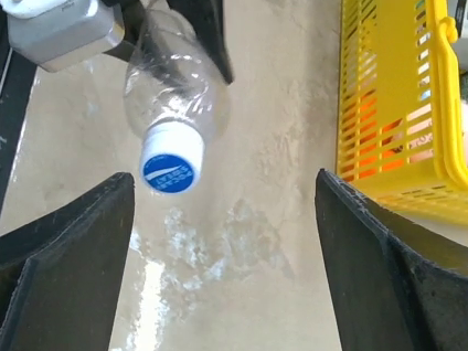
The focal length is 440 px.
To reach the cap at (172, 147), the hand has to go left.
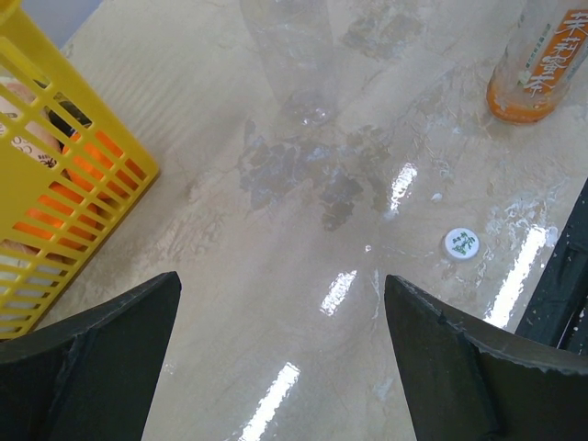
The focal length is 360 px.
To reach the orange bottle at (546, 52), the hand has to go right.
